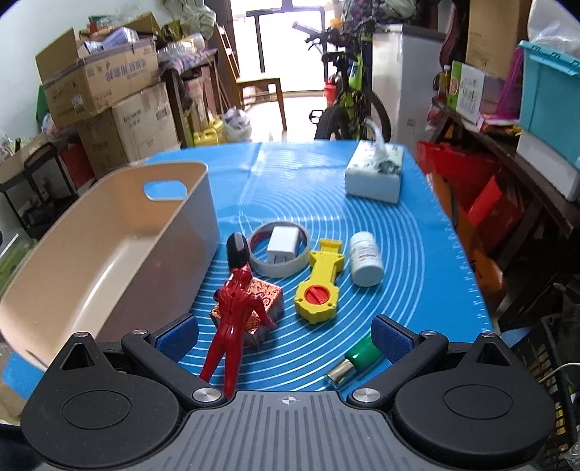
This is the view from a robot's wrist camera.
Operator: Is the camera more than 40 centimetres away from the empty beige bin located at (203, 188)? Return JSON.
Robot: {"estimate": false}
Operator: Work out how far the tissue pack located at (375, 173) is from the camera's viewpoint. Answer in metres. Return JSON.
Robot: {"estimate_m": 0.395}
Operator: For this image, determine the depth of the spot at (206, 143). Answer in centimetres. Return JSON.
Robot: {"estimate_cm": 143.9}
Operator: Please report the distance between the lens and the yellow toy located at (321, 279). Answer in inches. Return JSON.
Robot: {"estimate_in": 11.5}
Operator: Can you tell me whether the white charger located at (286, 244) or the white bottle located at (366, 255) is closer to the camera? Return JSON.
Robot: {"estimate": "white bottle"}
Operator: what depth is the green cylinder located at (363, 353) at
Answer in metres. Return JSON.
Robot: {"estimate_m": 0.228}
